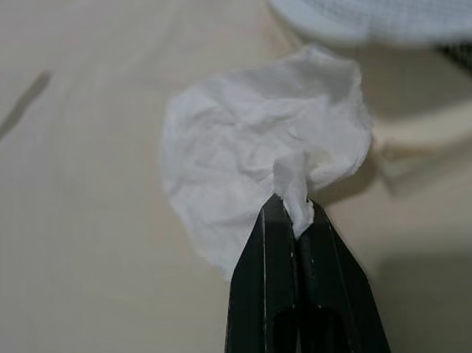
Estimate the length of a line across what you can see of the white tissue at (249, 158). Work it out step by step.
True size ≈ 7.7 cm
Endpoints: (172, 204), (362, 94)
Size in the image = √((362 - 172)² + (204 - 94)²) = 220 px
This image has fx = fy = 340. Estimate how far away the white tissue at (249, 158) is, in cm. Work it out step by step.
Depth = focal length × true size / size in the image = 340 × 7.7 / 220 = 11.9 cm
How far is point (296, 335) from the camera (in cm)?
6.9
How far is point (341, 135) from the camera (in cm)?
10.5
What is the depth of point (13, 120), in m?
0.230
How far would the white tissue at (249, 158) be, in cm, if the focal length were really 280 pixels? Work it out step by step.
Depth = focal length × true size / size in the image = 280 × 7.7 / 220 = 9.8 cm
